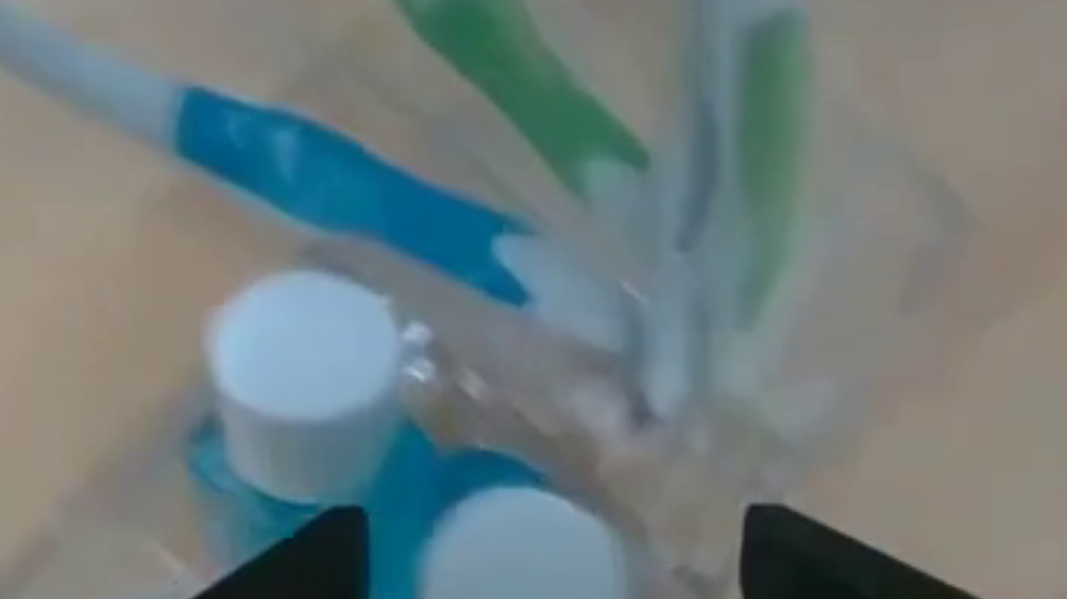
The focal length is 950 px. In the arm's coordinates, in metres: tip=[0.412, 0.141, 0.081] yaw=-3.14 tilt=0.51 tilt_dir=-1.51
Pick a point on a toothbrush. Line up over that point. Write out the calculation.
Toothbrush: pixel (466, 13)
Where the gripper would land: (530, 531)
Error right in the image ≈ -0.013 m
Error up in the image ≈ 0.110 m
Image right, in the arm's axes = (cos(yaw), sin(yaw)) = (cos(-3.14), sin(-3.14)) = (-1.000, -0.002)
Image up, in the arm's axes = (-sin(yaw), cos(yaw)) = (0.002, -1.000)
Move = error right × image right + error up × image up = -0.013 × (-1.000, -0.002) + 0.110 × (0.002, -1.000) = (0.013, -0.110) m
Goal = tip + move = (0.412, 0.141) + (0.013, -0.110) = (0.425, 0.031) m
Length of the move = √(0.013² + (-0.110)²) = 0.111 m
Already lined up (within 0.02 m)? 0.111 ≥ 0.02, so no
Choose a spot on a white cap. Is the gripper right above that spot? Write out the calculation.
White cap: pixel (303, 347)
Where the gripper would land: (530, 531)
Error right in the image ≈ -0.029 m
Error up in the image ≈ 0.021 m
Image right, in the arm's axes = (cos(yaw), sin(yaw)) = (cos(-3.14), sin(-3.14)) = (-1.000, -0.002)
Image up, in the arm's axes = (-sin(yaw), cos(yaw)) = (0.002, -1.000)
Move = error right × image right + error up × image up = -0.029 × (-1.000, -0.002) + 0.021 × (0.002, -1.000) = (0.029, -0.021) m
Goal = tip + move = (0.412, 0.141) + (0.029, -0.021) = (0.441, 0.120) m
Length of the move = √(0.029² + (-0.021)²) = 0.036 m
Lined up (within 0.02 m)? 0.036 ≥ 0.02, so no
